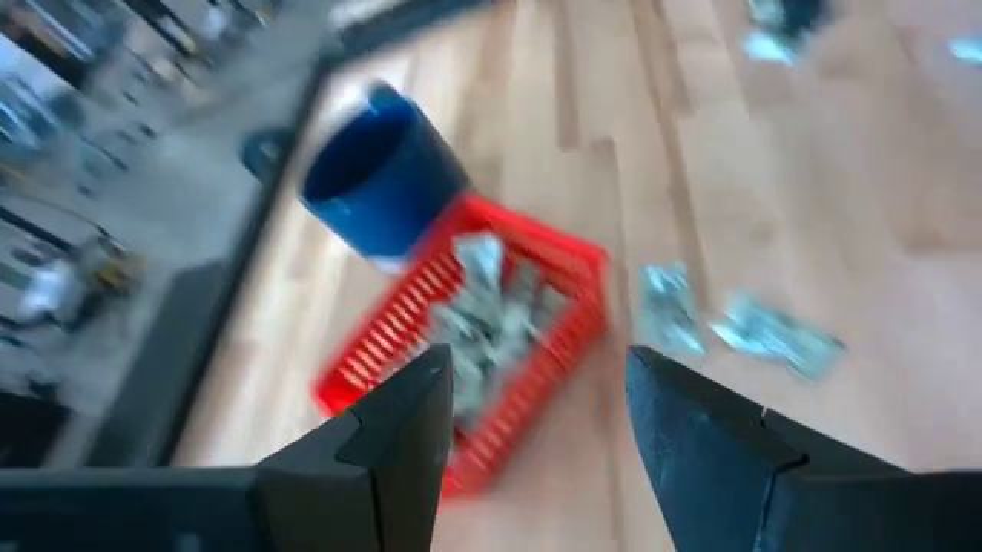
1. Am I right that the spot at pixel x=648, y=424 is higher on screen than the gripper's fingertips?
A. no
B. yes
A
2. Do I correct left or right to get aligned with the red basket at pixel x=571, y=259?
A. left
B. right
B
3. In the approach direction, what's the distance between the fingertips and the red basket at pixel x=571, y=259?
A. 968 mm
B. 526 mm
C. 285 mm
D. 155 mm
D
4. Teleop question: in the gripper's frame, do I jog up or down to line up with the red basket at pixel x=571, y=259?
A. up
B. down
B
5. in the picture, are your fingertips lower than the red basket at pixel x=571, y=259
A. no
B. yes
B
